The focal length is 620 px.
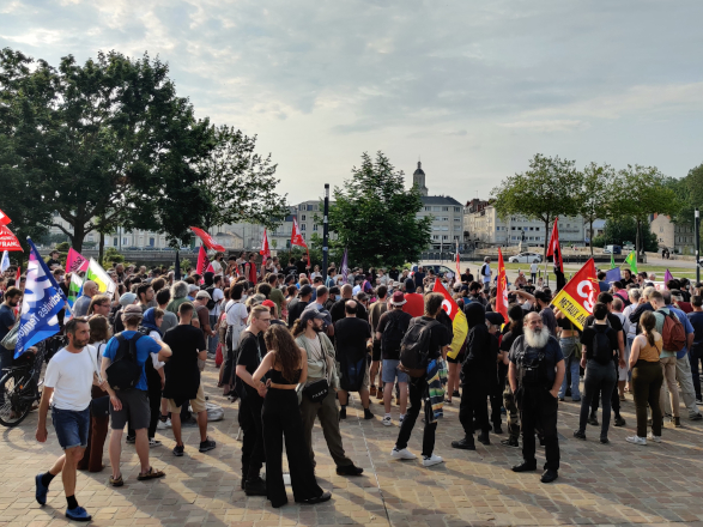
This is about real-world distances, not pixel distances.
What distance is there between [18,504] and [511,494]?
4977 millimetres

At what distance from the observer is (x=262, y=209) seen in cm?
3757

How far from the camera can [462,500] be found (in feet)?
20.9

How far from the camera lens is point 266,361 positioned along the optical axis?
19.5ft

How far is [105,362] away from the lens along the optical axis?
6626mm

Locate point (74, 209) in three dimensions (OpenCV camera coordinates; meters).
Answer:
(-13.78, -2.72, 32.21)

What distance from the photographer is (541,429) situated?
704 centimetres

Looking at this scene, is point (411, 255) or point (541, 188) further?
point (541, 188)

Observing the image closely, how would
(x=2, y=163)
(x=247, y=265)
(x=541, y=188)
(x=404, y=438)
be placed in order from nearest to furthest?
(x=404, y=438), (x=247, y=265), (x=2, y=163), (x=541, y=188)

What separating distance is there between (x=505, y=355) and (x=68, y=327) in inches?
204

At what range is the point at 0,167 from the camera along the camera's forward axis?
27.9 metres

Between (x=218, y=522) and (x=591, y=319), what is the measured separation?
5.67 metres

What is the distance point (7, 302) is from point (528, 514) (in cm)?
830

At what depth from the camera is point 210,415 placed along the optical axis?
9582mm

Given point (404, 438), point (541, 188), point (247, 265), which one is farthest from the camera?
point (541, 188)

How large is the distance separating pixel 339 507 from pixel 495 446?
116 inches

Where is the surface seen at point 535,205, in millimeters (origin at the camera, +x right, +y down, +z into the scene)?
(17280, -5439, 57419)

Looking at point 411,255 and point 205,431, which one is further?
point 411,255

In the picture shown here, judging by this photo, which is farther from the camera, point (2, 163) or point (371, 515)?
point (2, 163)

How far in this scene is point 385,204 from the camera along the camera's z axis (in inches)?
1156

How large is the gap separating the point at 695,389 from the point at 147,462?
29.0 feet

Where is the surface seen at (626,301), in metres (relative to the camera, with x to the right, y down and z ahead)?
(5.63, 0.77, 12.40)

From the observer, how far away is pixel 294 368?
591 centimetres
